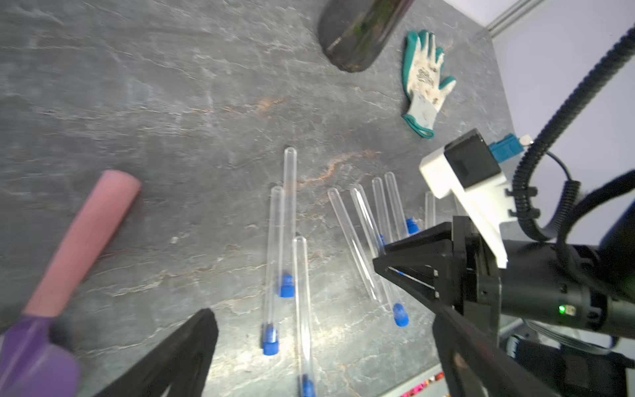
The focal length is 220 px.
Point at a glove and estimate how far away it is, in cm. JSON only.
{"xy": [426, 93], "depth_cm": 41.3}
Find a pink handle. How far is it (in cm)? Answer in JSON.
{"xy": [115, 191], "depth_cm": 17.9}
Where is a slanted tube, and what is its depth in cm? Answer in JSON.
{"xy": [274, 245], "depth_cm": 24.6}
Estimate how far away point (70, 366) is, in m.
0.151
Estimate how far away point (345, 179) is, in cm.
30.8
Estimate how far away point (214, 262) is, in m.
0.217
